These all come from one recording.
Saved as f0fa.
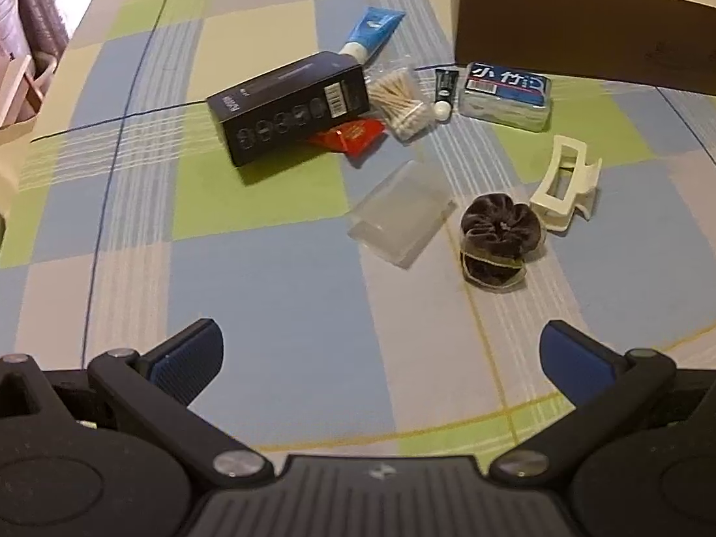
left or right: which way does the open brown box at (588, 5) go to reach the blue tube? left
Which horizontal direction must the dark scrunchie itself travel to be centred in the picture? left
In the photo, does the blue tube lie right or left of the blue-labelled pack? left
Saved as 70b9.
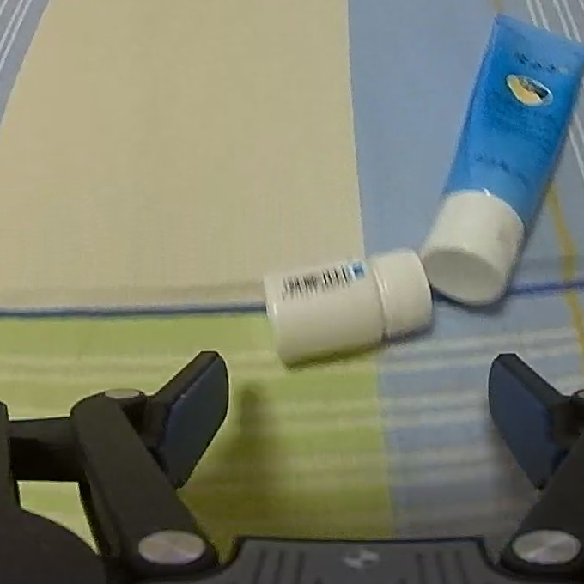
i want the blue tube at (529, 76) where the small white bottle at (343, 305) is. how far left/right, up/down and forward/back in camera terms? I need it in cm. left 7.1, down 7.9, back 6.5
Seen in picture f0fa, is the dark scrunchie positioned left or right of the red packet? right
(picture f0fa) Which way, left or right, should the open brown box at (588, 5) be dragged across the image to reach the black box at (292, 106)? left
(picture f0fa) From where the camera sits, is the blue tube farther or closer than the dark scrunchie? farther
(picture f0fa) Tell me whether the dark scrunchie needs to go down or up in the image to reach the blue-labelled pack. up
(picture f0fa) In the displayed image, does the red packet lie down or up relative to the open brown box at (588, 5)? down
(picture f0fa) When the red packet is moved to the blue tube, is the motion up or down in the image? up
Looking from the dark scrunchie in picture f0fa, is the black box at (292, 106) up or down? up
